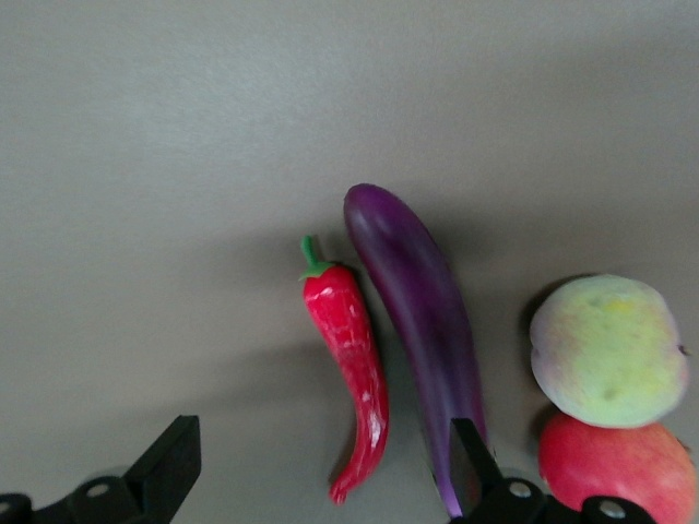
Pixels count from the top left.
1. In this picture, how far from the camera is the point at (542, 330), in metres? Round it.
0.24 metres.
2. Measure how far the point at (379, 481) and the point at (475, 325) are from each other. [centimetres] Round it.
12 centimetres.
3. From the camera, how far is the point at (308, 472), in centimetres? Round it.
28 centimetres.
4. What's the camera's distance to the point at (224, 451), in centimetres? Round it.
27 centimetres.
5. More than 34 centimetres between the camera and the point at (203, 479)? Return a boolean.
False
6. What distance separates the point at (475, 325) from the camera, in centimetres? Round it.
26 centimetres.
